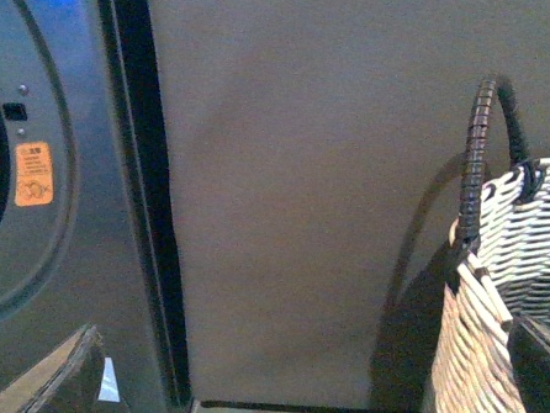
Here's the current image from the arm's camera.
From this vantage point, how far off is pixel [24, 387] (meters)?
0.075 m
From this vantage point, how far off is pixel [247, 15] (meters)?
0.308 m
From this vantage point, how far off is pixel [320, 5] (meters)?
0.302 m
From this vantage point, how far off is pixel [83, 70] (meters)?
0.320 m
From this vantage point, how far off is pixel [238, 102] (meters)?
0.339 m
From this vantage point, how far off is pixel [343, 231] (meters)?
0.384 m
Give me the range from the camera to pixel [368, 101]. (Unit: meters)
0.330 m
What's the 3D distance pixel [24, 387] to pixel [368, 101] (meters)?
0.291 m
